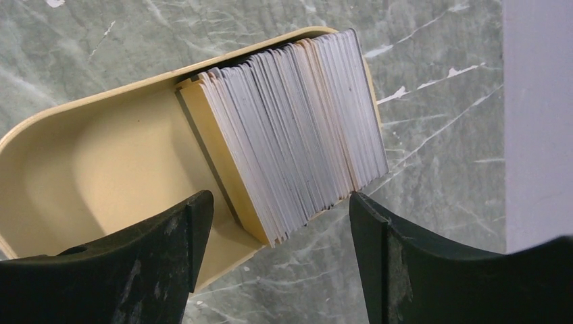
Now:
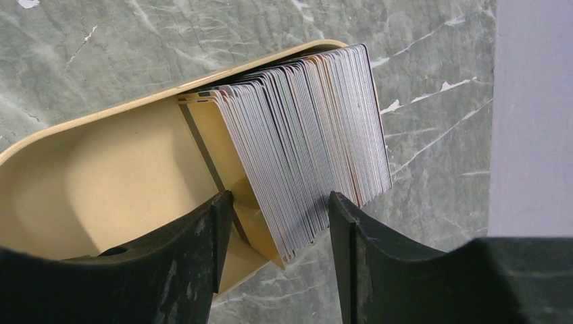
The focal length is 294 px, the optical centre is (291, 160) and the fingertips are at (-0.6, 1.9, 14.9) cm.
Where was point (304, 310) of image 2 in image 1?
[318, 296]
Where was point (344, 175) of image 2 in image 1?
[338, 158]
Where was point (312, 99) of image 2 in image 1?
[301, 81]
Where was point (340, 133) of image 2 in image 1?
[331, 117]
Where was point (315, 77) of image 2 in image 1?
[304, 60]
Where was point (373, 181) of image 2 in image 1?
[368, 165]
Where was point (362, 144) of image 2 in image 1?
[355, 128]
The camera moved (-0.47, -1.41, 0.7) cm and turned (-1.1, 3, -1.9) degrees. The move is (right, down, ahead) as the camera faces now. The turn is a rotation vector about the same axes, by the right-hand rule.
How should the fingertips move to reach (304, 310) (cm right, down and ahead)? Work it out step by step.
Same point in image 1: (318, 296)
Lens distortion: small
Without the rotation = (318, 296) rotated by (1.1, -3, 1.9) degrees = (298, 289)
Disparity in y = 289 - 310 = -21 px
Pixels from centre = 289 - 160 = 129 px
Depth = (focal length * move down - pixels from centre * move ahead) / disparity = (294 * (-1.41) - 129 * 0.7) / (-21) = (-414.54 - 90.3) / (-21) = -504.84 / (-21) = 24.0 cm
Right of the camera ~ 1.0 cm
Down from the camera ~ 12.4 cm
From the fingertips = (right, down, depth) - fingertips = (1.0, 12.4, 24.0) - (-0.6, 1.9, 14.9) = (1.6, 10.5, 9.1) cm
Between the fingers? no
